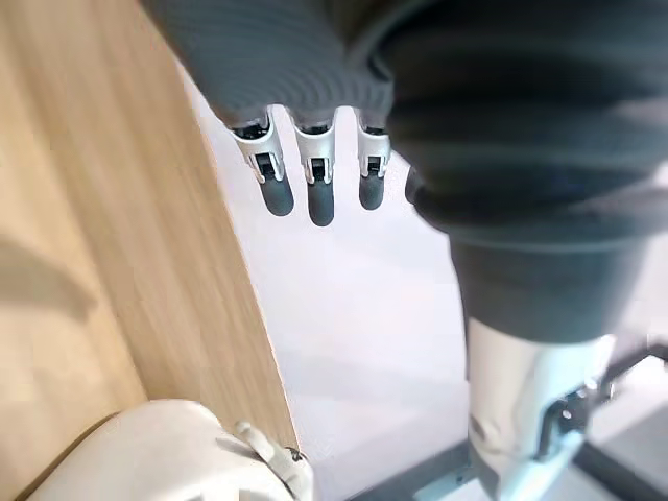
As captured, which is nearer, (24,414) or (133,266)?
(24,414)

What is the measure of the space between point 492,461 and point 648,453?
370mm

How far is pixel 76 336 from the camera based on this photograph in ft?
0.405

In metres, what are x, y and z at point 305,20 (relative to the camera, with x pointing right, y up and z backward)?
(-0.007, 0.044, -0.057)

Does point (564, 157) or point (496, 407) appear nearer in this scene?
point (564, 157)

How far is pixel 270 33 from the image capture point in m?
0.060

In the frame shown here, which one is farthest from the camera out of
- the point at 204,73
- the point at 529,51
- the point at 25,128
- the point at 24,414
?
the point at 25,128

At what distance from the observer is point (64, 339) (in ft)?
0.383

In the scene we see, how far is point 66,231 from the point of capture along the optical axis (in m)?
0.133

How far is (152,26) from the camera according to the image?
137 mm

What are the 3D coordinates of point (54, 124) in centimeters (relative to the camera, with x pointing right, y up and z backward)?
(-11.8, 5.6, -12.9)

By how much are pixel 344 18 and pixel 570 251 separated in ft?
0.176

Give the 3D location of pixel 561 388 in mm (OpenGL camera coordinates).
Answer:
(51, -30, -73)

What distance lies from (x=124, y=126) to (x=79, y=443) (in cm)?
12.6

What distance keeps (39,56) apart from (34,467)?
15.0 cm

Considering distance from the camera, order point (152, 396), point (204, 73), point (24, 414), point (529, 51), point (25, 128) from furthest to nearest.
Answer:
point (152, 396) > point (25, 128) > point (24, 414) > point (204, 73) > point (529, 51)

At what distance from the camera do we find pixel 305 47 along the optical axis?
6.3 centimetres

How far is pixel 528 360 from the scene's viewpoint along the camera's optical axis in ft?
0.199

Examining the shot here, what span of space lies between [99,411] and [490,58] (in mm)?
166

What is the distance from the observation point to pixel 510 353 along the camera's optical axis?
0.064 meters

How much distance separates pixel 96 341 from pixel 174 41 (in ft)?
0.409

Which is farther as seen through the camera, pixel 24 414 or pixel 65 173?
pixel 65 173

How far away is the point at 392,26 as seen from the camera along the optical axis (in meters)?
0.050
